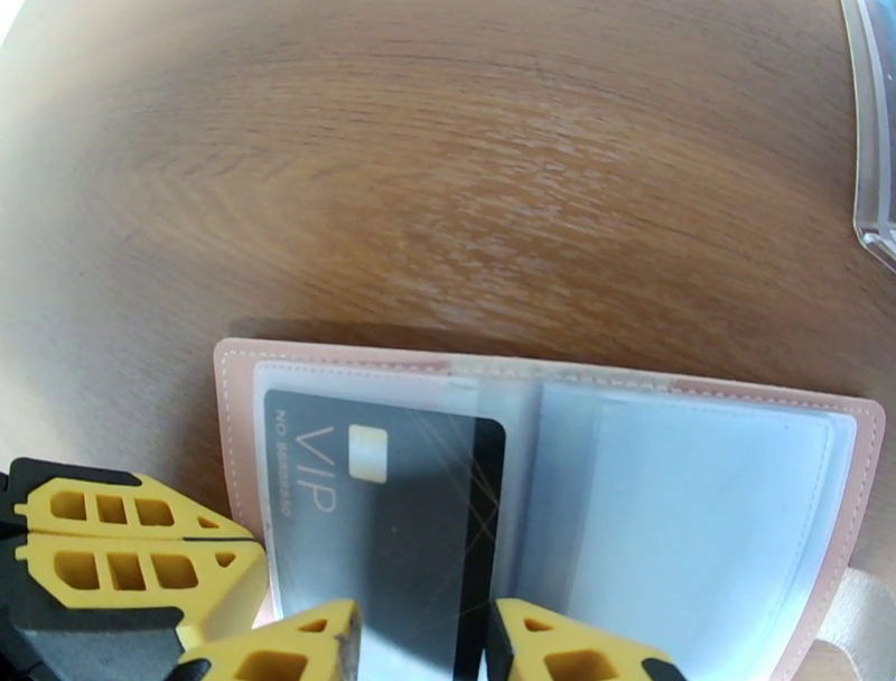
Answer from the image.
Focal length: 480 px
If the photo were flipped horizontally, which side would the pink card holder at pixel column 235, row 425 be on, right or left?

right

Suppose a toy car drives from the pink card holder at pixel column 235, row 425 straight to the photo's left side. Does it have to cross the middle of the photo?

no

